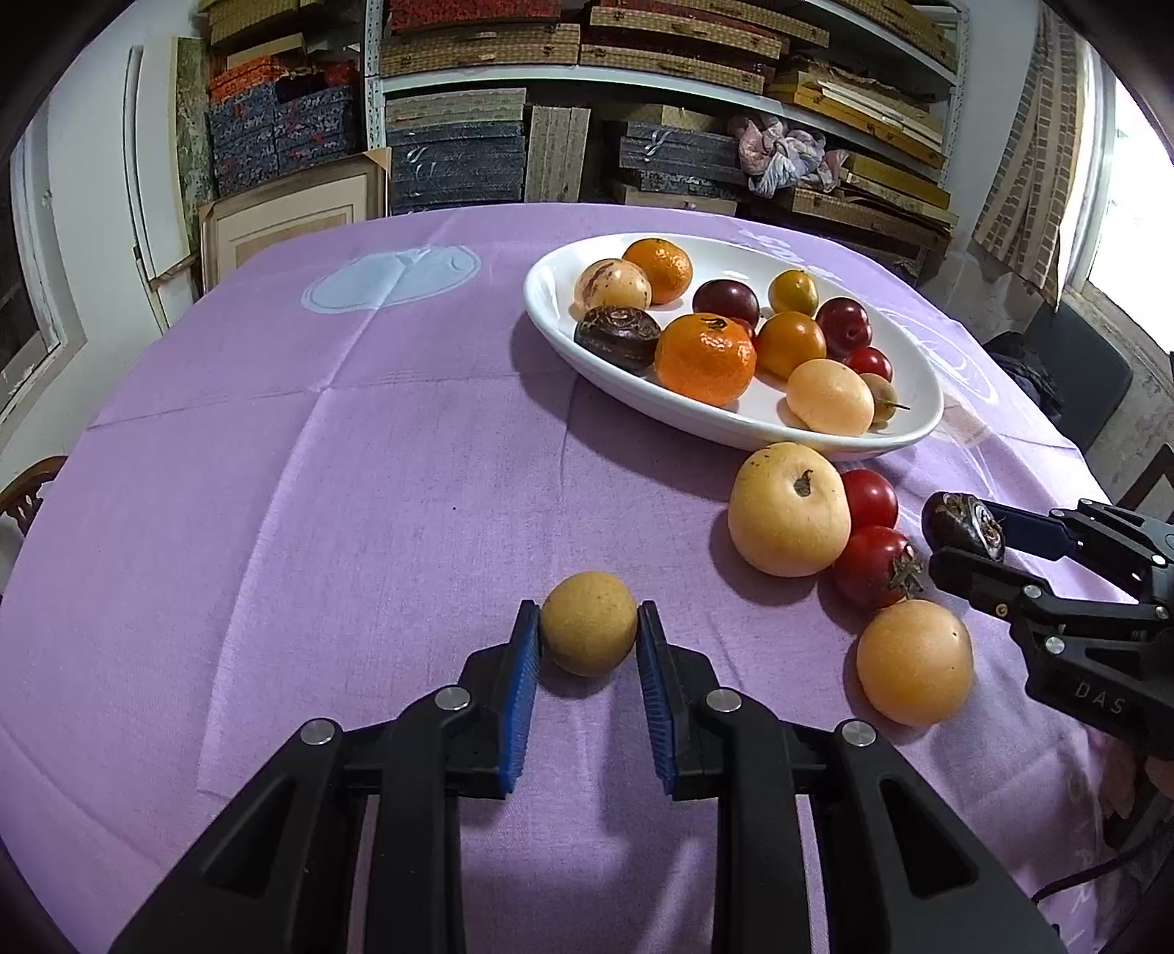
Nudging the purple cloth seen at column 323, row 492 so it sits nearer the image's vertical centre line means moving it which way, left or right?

right

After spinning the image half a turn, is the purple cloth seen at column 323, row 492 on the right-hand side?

yes

